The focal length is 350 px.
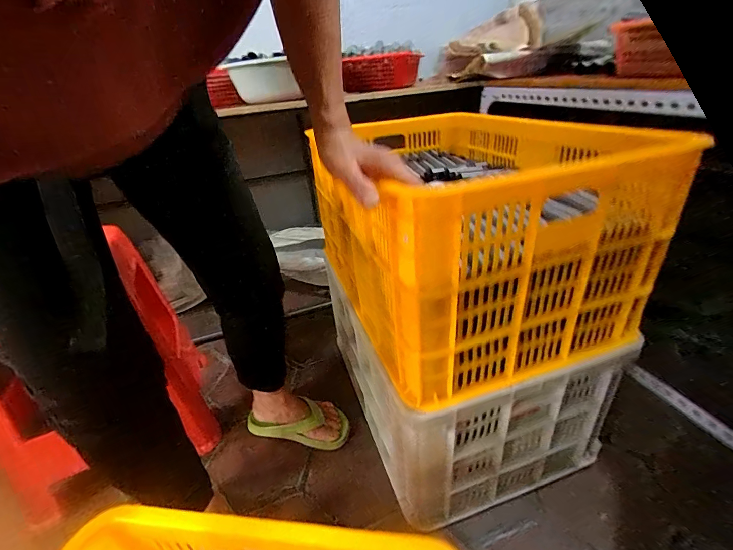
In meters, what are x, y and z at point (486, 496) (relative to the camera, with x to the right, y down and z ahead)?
(0.216, 0.398, 0.637)

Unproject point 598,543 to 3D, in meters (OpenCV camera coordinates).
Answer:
(0.388, 0.450, 0.594)

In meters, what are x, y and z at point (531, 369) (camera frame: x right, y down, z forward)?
(0.232, 0.134, 0.499)

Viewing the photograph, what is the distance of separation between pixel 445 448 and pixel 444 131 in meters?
0.767

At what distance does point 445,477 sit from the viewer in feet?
1.773

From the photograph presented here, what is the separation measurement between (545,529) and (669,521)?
195 mm

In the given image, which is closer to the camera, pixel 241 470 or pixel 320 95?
pixel 320 95

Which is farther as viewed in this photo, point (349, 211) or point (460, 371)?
point (349, 211)

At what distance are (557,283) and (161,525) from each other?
545mm

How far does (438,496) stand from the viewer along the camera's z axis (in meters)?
0.573

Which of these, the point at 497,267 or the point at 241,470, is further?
the point at 241,470

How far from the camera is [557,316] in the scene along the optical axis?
1.604ft

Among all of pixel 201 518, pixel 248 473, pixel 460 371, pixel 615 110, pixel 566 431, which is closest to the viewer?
pixel 201 518

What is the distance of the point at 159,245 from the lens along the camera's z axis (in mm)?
1218

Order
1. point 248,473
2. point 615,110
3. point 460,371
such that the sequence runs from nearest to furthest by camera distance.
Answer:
point 460,371 → point 615,110 → point 248,473

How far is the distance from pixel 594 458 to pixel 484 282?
0.504 m

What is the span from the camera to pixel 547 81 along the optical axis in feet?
3.041

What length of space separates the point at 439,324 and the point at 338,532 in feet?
0.786

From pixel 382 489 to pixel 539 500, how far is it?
0.297 m

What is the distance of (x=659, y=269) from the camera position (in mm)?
637

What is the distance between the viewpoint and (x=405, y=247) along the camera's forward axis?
38.9cm

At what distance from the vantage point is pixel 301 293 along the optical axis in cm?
142.7

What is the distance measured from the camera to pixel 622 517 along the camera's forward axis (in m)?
0.617
